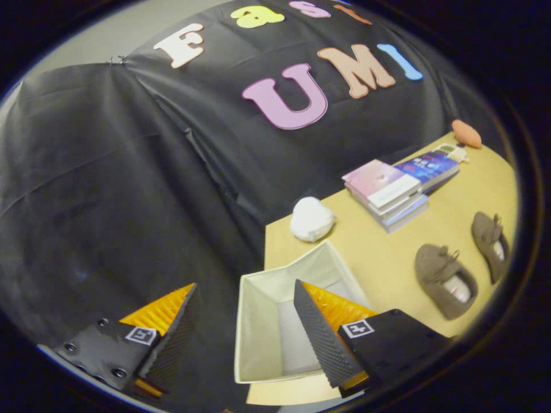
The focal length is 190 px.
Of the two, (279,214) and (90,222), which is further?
(279,214)

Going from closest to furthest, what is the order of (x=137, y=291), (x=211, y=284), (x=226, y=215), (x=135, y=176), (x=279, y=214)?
(x=137, y=291) → (x=135, y=176) → (x=211, y=284) → (x=226, y=215) → (x=279, y=214)

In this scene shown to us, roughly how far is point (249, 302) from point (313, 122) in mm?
735

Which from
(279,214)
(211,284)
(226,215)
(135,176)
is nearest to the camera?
(135,176)

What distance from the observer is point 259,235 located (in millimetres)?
884

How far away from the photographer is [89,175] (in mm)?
306

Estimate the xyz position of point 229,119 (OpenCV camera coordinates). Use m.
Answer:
(-0.177, -0.416, 0.686)

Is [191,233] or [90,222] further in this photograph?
[191,233]

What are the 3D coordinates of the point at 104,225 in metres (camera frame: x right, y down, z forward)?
(-0.414, 0.048, 0.316)

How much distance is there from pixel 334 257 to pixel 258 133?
62.6cm

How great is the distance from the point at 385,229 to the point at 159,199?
66.0 cm

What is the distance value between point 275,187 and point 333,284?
0.56 metres

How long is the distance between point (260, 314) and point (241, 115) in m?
0.77

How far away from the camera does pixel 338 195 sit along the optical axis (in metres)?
0.72

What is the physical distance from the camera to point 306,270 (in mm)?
341

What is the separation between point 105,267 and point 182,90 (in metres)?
0.82

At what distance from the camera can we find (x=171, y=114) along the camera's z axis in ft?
2.10

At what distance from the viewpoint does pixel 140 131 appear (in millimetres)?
497

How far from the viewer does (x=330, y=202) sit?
2.331ft

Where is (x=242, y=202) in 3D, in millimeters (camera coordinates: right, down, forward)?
(-151, -23, 857)

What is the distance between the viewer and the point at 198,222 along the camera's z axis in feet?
2.08

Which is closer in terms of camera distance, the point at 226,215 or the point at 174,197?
the point at 174,197

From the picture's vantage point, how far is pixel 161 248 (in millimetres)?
447
